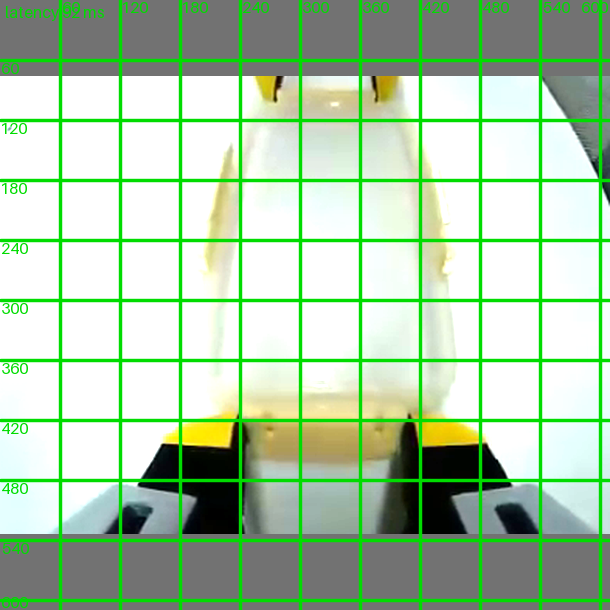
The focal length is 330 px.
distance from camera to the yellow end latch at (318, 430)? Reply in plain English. Roughly 11.6 cm from the viewpoint.
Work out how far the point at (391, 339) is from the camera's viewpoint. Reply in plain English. Roughly 13.2 cm from the viewpoint.
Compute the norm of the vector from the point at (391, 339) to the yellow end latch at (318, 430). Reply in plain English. About 4.7 cm.
